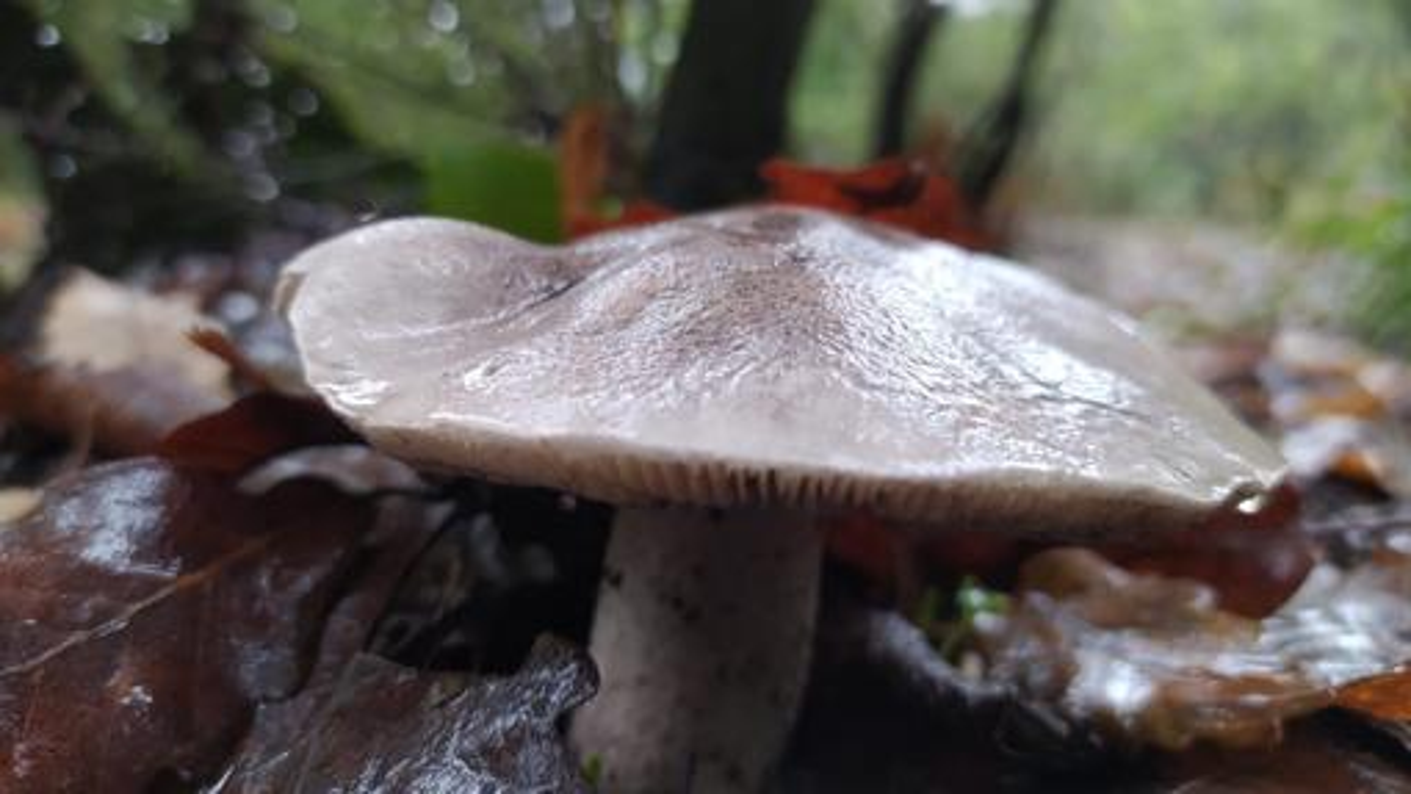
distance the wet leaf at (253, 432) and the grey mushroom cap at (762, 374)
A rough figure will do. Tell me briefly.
Around 66 mm, point to point.
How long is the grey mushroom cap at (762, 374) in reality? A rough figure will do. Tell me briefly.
96 mm end to end.
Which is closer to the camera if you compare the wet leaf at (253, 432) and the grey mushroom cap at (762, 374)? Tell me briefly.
The grey mushroom cap is the nearer one.
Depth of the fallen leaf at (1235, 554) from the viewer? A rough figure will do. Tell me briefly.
Roughly 228 mm.
